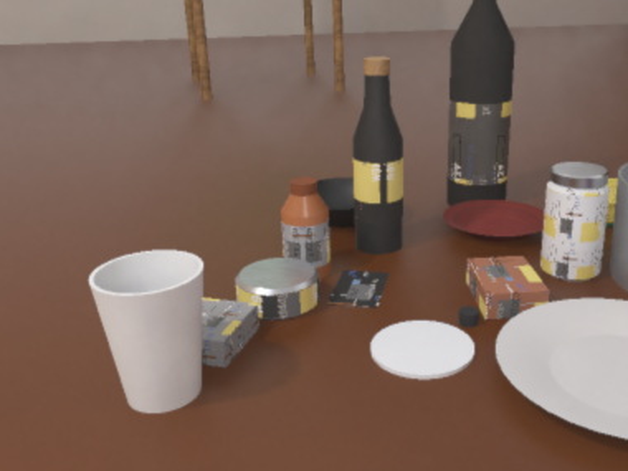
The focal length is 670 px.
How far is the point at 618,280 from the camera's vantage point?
697 mm

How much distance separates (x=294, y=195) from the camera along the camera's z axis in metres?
0.732

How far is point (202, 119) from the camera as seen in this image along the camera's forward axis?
1618 mm

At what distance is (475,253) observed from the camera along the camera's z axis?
79.9cm

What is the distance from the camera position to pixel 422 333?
2.041 ft

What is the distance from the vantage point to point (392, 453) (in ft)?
1.560

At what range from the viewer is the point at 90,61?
2.770 metres

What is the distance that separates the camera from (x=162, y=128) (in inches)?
60.75

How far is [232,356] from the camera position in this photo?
605mm
